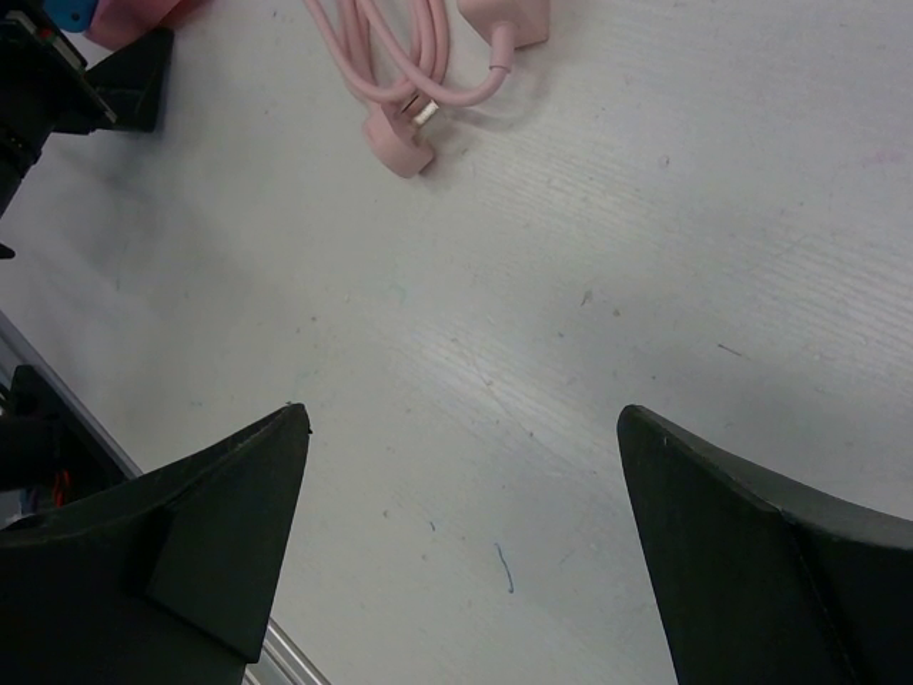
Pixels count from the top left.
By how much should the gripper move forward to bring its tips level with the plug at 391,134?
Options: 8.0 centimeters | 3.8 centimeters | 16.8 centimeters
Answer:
16.8 centimeters
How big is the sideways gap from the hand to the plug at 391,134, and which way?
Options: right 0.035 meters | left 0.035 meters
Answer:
left 0.035 meters
